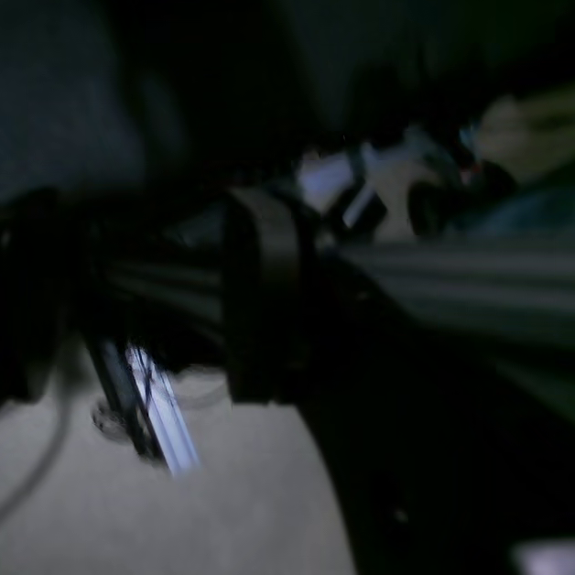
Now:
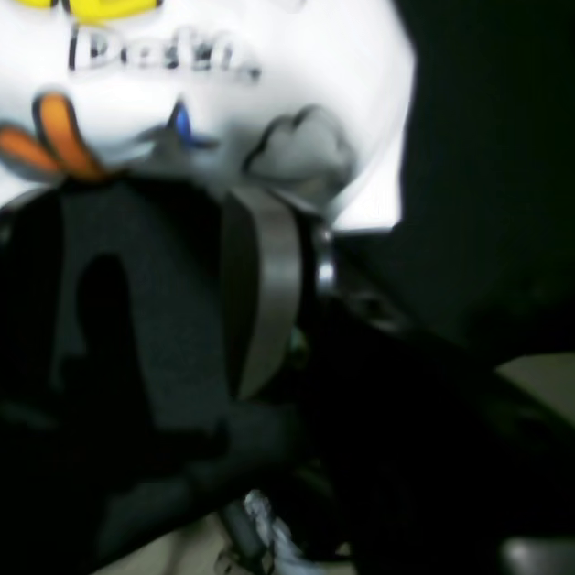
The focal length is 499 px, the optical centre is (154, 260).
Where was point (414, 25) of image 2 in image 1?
out of view
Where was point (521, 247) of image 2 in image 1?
[417, 22]
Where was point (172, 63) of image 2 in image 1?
out of view
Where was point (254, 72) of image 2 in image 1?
out of view
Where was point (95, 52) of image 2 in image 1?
out of view
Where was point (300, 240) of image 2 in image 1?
on the gripper
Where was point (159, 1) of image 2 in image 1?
out of view
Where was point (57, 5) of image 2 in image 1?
out of view
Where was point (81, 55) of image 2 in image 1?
out of view
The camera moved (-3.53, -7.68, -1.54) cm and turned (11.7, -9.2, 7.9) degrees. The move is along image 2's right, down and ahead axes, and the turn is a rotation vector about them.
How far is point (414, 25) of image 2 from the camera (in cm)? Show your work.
Match in image 1: out of view, so can't triangulate
Estimated depth: about 26.8 cm
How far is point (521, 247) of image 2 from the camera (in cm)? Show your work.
Match in image 1: (417, 22)
Lens distortion: small
Without the rotation = (417, 22) rotated by (-11.7, 9.2, -7.9) degrees = (471, 83)
Parallax in y = 83 - 247 = -164 px
Pixels from centre = 83 - 260 = -177 px
Depth = (focal length * move down - pixels from centre * move ahead) / parallax = (499 * (-7.68) - (-177) * (-1.54)) / (-164) = (-3832.32 - 272.58) / (-164) = -4104.9 / (-164) = 25.0 cm
